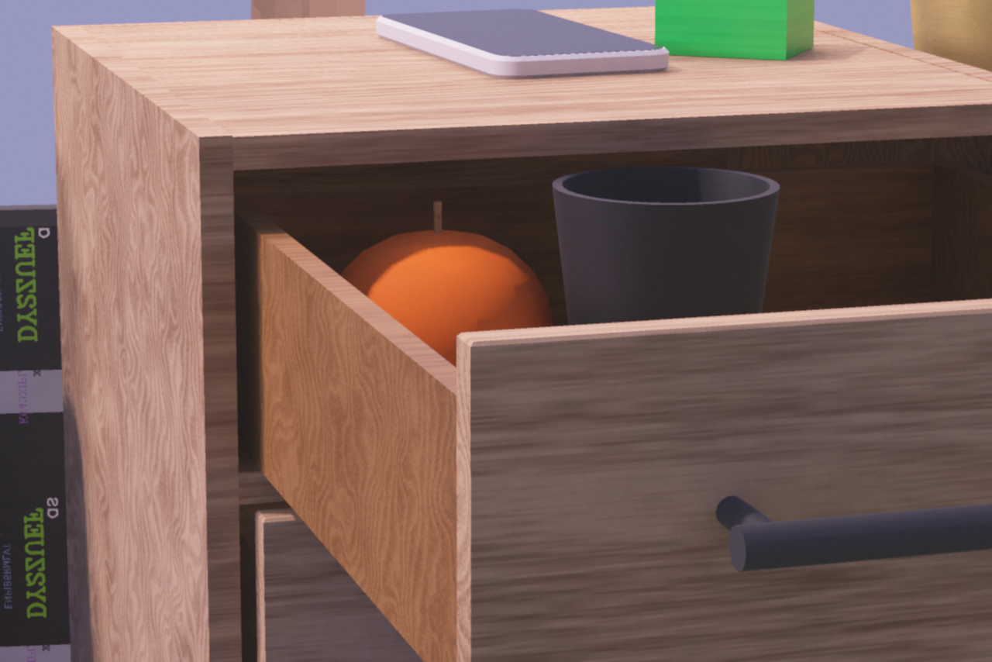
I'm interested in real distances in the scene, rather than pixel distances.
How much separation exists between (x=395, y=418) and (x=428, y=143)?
0.182m

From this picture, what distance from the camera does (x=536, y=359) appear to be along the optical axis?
2.339 ft

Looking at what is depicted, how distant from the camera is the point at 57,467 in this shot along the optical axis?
1436 mm

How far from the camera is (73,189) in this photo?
1179mm

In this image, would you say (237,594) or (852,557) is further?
(237,594)

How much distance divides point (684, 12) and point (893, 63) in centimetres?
7.9

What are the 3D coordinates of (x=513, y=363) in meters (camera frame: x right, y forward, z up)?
(0.004, 0.711, -0.008)

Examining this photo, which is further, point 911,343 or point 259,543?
point 259,543

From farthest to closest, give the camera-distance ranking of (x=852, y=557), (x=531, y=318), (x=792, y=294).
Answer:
(x=792, y=294) > (x=531, y=318) > (x=852, y=557)

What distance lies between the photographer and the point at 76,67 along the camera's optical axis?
1153 mm

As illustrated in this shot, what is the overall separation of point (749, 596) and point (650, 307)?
0.637ft

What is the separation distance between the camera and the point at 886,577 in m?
0.752

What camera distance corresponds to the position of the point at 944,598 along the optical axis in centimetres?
75.8

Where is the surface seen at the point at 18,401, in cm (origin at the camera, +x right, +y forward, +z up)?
(-22.5, 142.6, -3.3)

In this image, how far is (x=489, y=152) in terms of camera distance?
3.138 feet

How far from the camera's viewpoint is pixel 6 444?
1.430 m

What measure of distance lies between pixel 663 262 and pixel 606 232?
0.064 ft
